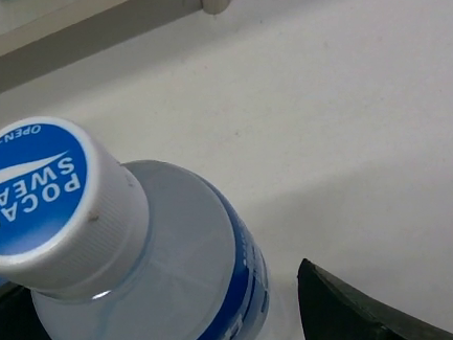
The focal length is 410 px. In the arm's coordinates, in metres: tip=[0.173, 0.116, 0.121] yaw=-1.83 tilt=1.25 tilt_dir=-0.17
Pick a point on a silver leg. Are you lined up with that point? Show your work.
Silver leg: at (213, 4)
Spot straight below the gripper: (181, 273)
Error right in the picture ≈ -0.012 m, ignoring height (the point only appears right of the landing spot because of the viewpoint)
Error up in the picture ≈ 0.256 m
Picture right, in the arm's axes = (cos(yaw), sin(yaw)) = (cos(-1.83), sin(-1.83)) = (-0.256, -0.967)
Picture up, in the arm's axes = (-sin(yaw), cos(yaw)) = (0.967, -0.256)
Move = error right * picture right + error up * picture up = -0.012 * (-0.256, -0.967) + 0.256 * (0.967, -0.256) = (0.251, -0.054) m
New position = tip + move = (0.173, 0.116) + (0.251, -0.054) = (0.424, 0.062) m
Distance to move = sqrt(0.251^2 + (-0.054)^2) = 0.257 m
Lined up (within 0.02 m)? 0.257 >= 0.02, so no
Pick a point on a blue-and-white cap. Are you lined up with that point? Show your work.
Blue-and-white cap: at (51, 213)
Spot straight below the gripper: (181, 273)
Error right in the picture ≈ 0.007 m, ignoring height (the point only appears left of the landing spot because of the viewpoint)
Error up in the picture ≈ -0.012 m, ignoring height (the point only appears above the landing spot because of the viewpoint)
Picture right, in the arm's axes = (cos(yaw), sin(yaw)) = (cos(-1.83), sin(-1.83)) = (-0.256, -0.967)
Picture up, in the arm's axes = (-sin(yaw), cos(yaw)) = (0.967, -0.256)
Move = error right * picture right + error up * picture up = 0.007 * (-0.256, -0.967) + (-0.012) * (0.967, -0.256) = (-0.013, -0.004) m
New position = tip + move = (0.173, 0.116) + (-0.013, -0.004) = (0.160, 0.112) m
Distance to move = sqrt((-0.013)^2 + (-0.004)^2) = 0.014 m
Lined up (within 0.02 m)? 0.014 < 0.02, so yes
